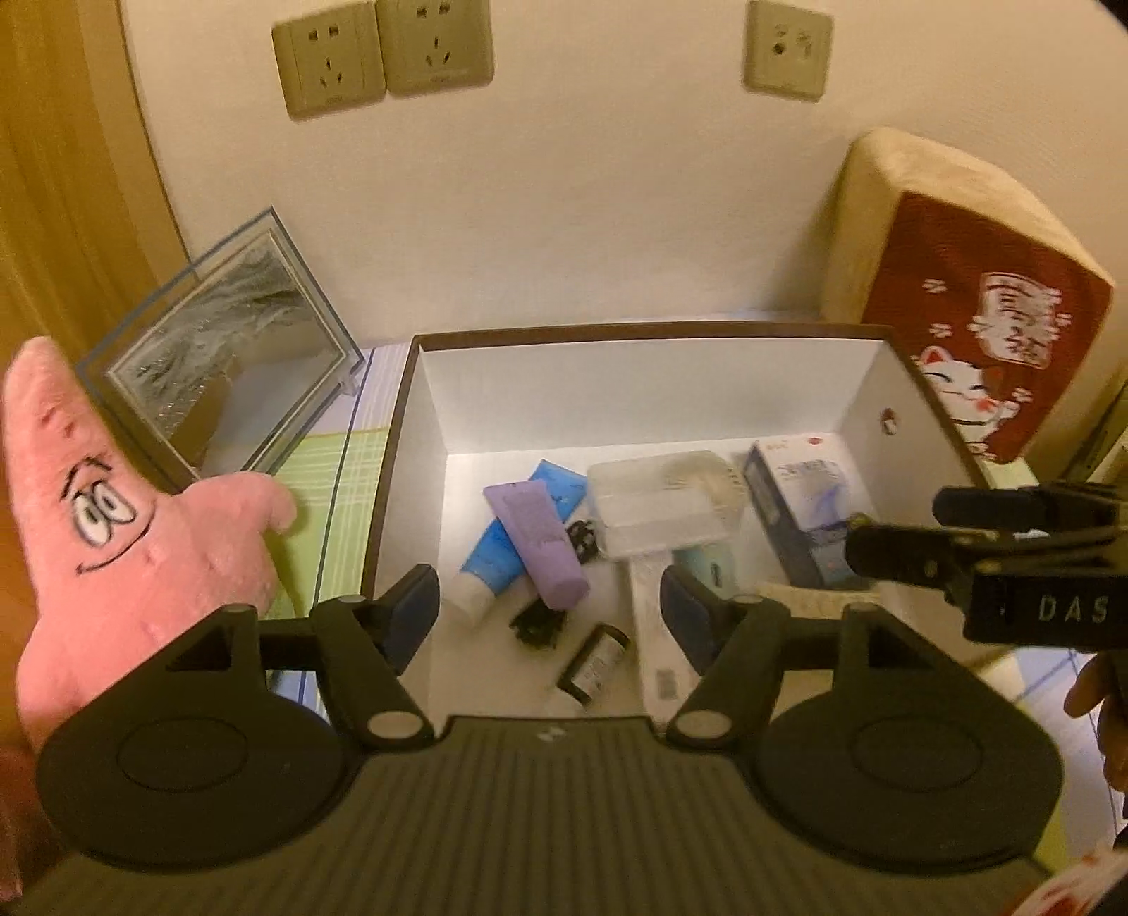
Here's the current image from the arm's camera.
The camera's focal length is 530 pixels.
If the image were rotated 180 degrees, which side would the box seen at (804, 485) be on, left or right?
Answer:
left
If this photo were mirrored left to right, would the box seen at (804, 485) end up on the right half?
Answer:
no
